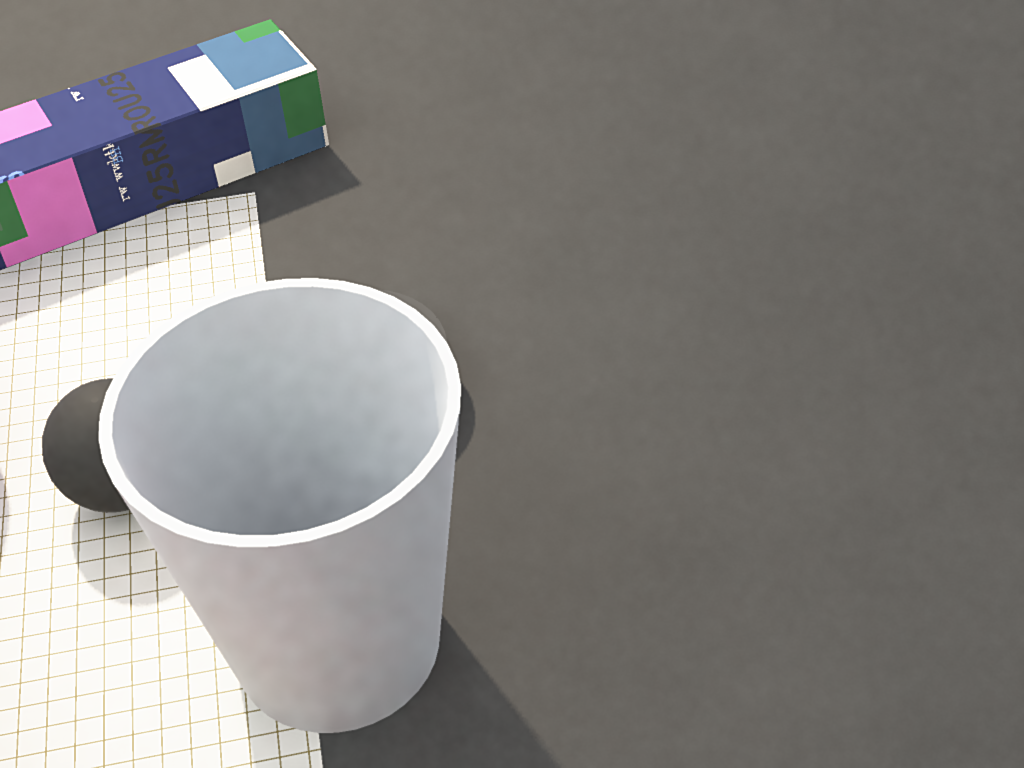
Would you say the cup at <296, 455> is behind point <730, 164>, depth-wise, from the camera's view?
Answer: No
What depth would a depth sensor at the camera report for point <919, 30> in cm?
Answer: Estimated at 62.0 centimetres.
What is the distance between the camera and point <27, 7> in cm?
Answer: Its depth is about 66.0 centimetres.
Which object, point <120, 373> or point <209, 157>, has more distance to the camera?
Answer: I think point <209, 157>.
